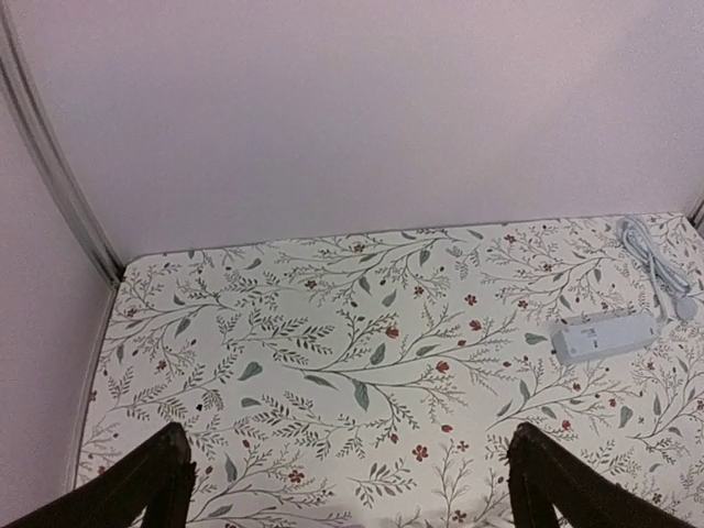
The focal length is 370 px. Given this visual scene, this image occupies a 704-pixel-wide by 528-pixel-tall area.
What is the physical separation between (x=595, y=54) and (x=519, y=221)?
29.6 centimetres

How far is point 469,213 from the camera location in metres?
0.558

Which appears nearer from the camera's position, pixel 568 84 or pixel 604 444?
pixel 604 444

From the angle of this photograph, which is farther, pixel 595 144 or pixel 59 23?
pixel 595 144

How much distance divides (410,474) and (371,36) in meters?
0.454

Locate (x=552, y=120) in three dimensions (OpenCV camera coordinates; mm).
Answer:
(281, -190, 443)

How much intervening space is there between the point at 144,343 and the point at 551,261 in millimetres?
593

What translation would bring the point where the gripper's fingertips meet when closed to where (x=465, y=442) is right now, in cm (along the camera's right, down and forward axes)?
(12.2, 14.0, 25.6)

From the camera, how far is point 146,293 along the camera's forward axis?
49.0 cm

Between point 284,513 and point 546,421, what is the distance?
296mm

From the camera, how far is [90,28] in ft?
0.944

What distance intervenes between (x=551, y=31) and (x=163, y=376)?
0.628 m

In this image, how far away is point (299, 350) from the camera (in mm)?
431

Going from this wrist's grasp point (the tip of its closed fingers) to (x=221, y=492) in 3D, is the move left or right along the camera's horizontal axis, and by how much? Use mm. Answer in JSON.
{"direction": "left", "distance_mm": 129}

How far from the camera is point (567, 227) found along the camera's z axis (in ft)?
1.871

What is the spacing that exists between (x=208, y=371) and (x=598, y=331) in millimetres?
484

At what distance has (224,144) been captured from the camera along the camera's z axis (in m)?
0.428

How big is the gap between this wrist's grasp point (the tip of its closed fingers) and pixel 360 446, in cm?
29.5

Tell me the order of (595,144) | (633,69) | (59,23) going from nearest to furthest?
(59,23), (633,69), (595,144)

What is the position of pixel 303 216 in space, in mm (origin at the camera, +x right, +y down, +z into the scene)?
(-65, -60, 528)

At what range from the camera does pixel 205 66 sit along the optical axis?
352 millimetres

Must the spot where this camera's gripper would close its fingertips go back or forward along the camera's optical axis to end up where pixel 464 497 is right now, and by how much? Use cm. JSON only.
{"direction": "forward", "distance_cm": 21.6}

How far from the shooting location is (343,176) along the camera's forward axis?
0.487 m

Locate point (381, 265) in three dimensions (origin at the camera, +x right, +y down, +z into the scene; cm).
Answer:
(4.5, 1.0, 51.9)

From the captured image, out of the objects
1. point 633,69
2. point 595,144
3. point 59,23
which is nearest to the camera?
point 59,23

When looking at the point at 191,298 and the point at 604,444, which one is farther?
the point at 191,298

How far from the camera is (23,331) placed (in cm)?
32.3
